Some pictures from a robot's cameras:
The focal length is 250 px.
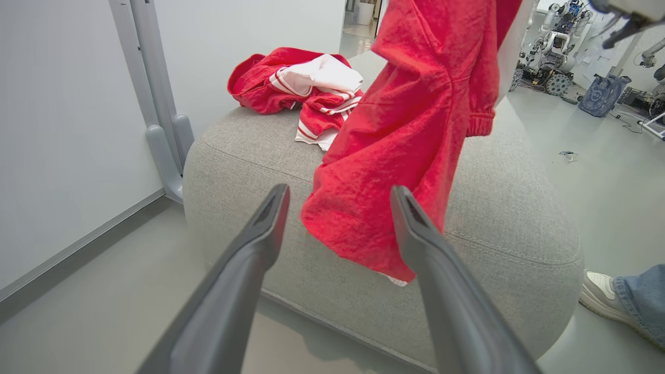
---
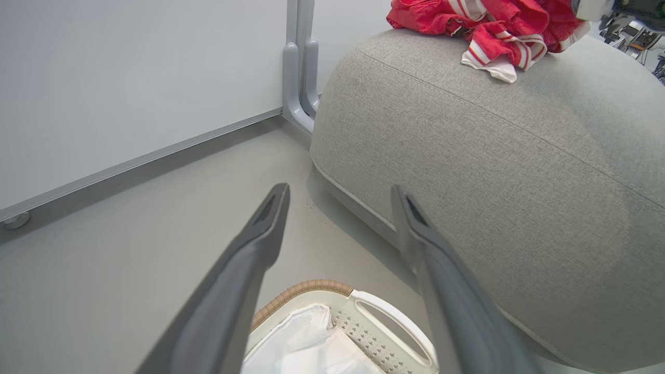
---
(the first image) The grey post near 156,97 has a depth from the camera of 0.545 metres.
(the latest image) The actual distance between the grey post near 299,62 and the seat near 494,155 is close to 0.544 metres.
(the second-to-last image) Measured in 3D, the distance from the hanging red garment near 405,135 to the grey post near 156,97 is 0.603 metres.
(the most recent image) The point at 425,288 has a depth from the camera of 0.081 metres.
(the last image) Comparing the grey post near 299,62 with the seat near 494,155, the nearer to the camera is the seat.
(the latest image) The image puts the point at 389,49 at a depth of 0.351 metres.
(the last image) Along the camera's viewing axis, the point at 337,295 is 0.319 metres out.
